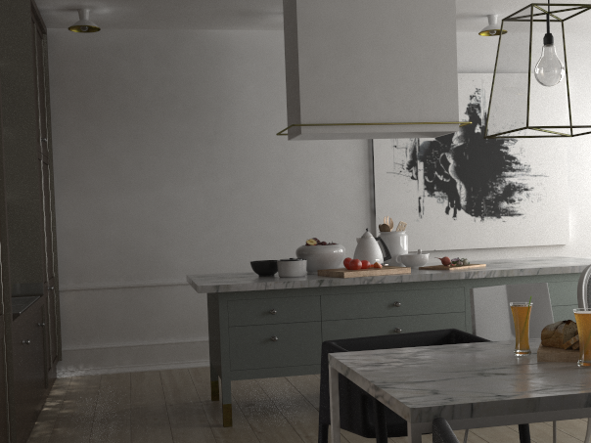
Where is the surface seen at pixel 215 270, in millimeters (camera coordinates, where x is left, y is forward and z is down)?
(565, 6175, 349)

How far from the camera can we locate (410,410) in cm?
203

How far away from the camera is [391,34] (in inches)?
188

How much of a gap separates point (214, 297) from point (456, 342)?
1625mm

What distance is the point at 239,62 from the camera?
621 centimetres

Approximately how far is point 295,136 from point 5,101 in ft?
5.36

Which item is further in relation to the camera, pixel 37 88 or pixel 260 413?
pixel 37 88

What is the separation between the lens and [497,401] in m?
2.08

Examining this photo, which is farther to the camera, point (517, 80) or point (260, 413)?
point (260, 413)

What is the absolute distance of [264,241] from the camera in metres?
6.24

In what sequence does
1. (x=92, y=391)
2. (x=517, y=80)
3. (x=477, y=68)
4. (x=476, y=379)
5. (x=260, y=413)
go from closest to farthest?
(x=476, y=379)
(x=517, y=80)
(x=260, y=413)
(x=92, y=391)
(x=477, y=68)

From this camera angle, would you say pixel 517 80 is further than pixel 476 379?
Yes

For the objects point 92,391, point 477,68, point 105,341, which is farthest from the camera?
point 477,68

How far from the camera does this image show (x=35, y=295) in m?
4.90

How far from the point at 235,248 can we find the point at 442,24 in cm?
226

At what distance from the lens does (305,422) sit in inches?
171

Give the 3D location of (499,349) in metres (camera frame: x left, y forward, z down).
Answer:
(-0.67, 2.82, 0.42)

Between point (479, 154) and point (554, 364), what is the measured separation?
163 inches

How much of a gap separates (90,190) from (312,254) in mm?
2079

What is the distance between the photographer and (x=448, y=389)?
2224 millimetres

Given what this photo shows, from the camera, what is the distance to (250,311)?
171 inches

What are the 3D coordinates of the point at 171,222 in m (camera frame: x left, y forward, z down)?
(0.87, 6.12, 0.01)

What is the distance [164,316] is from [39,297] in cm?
145
